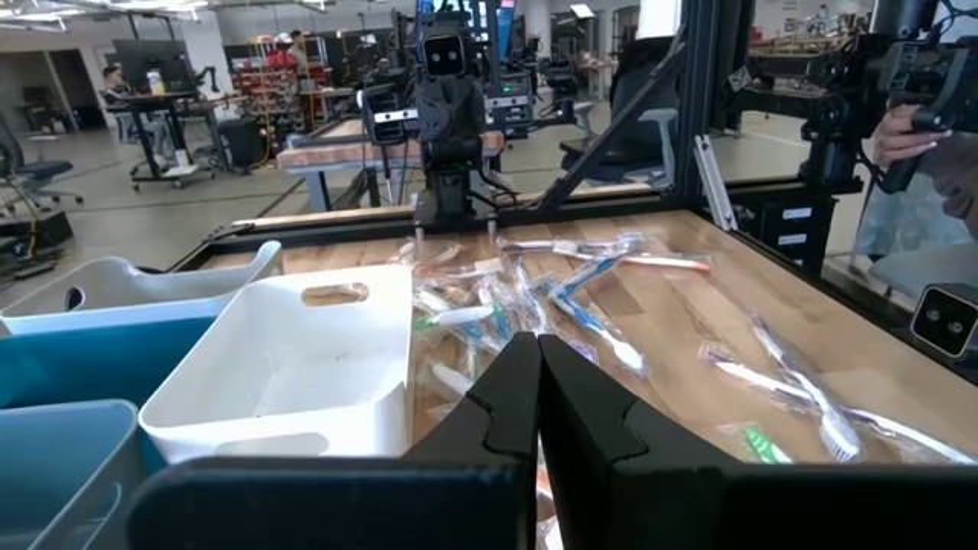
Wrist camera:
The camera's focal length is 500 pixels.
In the photo, does the toothbrush at pixel column 627, row 353 appear to the left of the hand? (yes/no)

No.

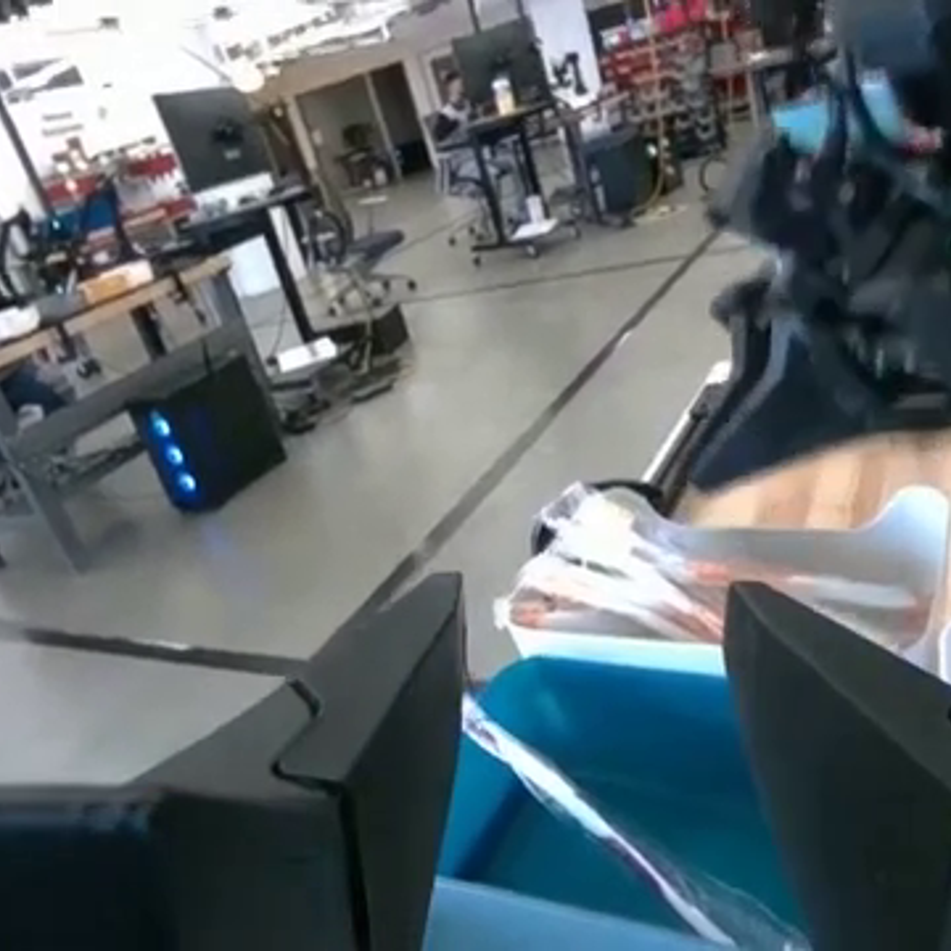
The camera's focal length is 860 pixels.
In the photo, does the blue bin at pixel column 632, row 727 appear to the left of the hand? (yes/no)

No.

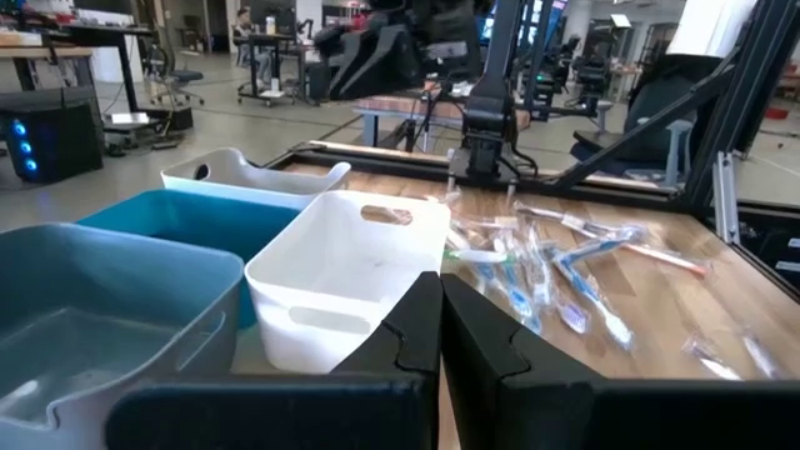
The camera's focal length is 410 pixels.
In the photo, does the grey bin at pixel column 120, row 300 appear to the left of the hand? (yes/no)

Yes.

